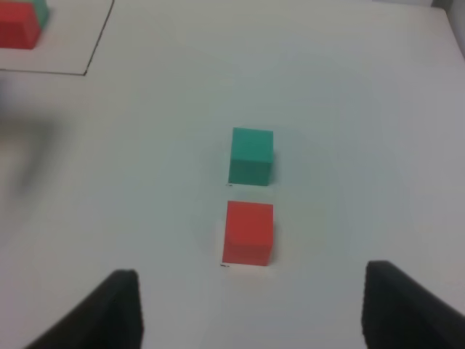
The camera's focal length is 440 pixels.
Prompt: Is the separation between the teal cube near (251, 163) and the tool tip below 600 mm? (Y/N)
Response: Y

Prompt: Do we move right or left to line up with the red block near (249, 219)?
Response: right

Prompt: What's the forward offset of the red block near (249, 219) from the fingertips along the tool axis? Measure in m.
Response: 0.231 m

